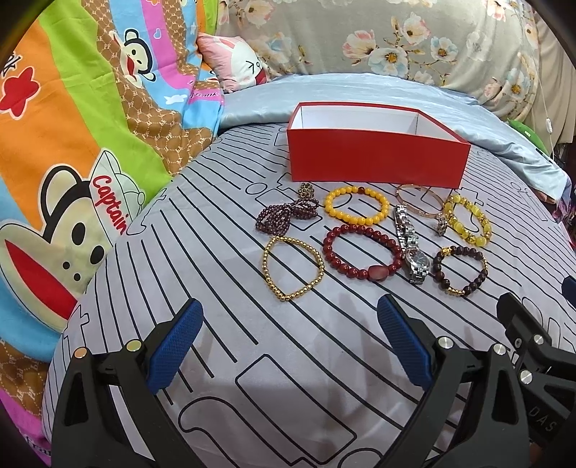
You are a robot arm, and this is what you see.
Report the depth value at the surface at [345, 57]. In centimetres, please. ~86.3 centimetres
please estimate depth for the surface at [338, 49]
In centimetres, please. ~83.1 centimetres
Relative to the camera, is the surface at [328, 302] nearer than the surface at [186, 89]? Yes
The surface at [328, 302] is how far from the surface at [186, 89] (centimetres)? ~63.0 centimetres
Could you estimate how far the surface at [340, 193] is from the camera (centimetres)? ~23.2 centimetres
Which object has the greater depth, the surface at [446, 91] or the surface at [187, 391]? The surface at [446, 91]
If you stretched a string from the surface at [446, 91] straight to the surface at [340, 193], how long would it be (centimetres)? ~124.0 centimetres
